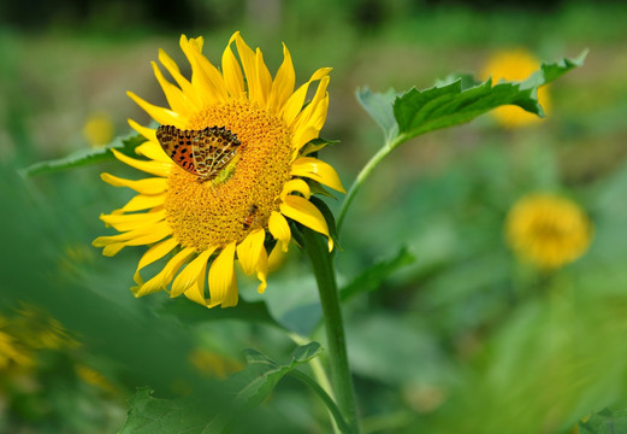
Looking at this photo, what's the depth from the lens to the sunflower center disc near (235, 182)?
around 477mm
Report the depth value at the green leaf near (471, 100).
around 492mm
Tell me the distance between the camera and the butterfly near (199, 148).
around 466mm
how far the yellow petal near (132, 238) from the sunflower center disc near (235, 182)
around 54mm
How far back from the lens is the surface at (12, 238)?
around 217mm
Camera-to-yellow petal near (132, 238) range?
around 470mm
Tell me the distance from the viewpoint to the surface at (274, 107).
around 490mm
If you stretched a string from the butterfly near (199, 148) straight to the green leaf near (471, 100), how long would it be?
around 134mm
